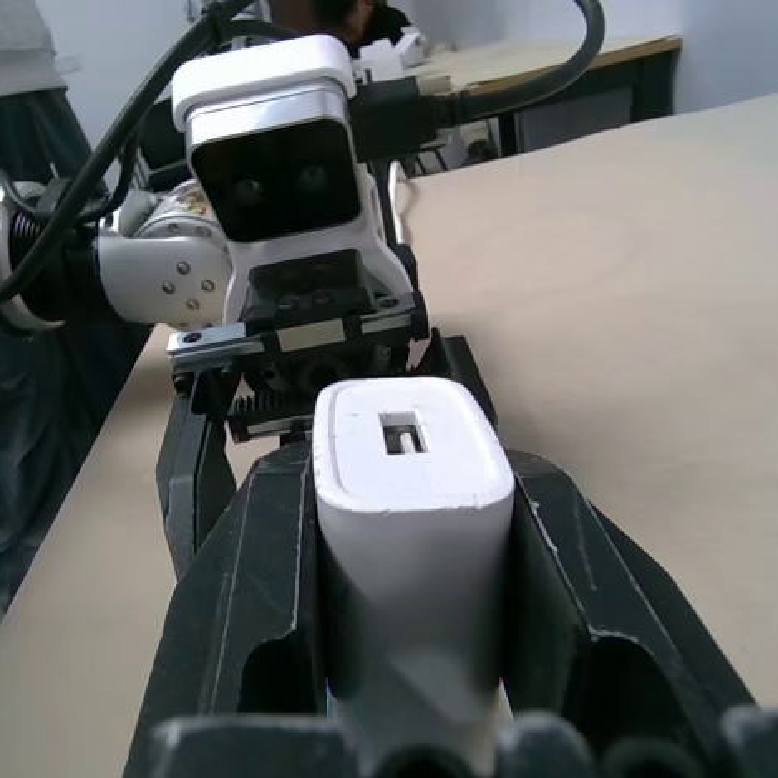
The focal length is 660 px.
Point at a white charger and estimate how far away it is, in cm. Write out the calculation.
Location: (412, 468)
Opposite edges: (344, 582), (502, 573)
Apparent span = √((502 − 344)² + (582 − 573)²) = 158 px
Real span ≈ 1.7 cm
Distance = focal length × real span ÷ apparent span = 660 × 1.7 ÷ 158 = 7.1 cm
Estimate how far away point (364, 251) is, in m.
0.18
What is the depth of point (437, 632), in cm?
7.3
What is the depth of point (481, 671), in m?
0.08
